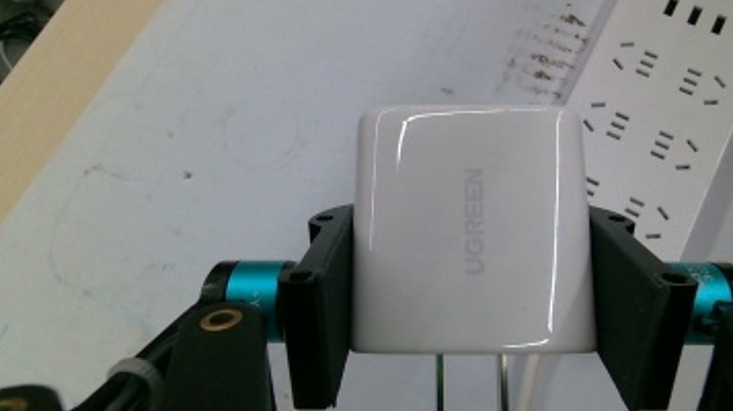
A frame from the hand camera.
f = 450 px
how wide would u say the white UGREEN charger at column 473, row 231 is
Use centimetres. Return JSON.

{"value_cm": 5.1}

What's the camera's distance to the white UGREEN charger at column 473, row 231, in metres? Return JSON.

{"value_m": 0.096}

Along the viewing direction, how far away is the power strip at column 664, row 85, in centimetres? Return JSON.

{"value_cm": 24.5}

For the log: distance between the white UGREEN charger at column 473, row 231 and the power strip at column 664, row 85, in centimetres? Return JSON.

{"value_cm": 20.9}

